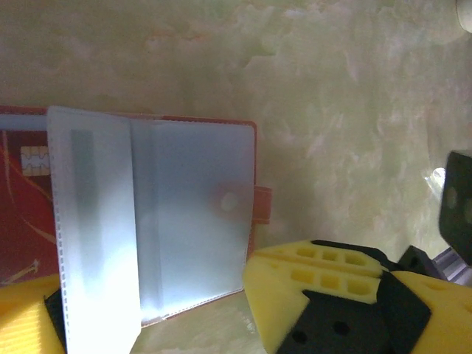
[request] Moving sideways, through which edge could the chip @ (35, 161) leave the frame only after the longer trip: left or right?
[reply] Right.
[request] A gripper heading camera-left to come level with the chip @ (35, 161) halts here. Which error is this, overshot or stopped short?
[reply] Stopped short.
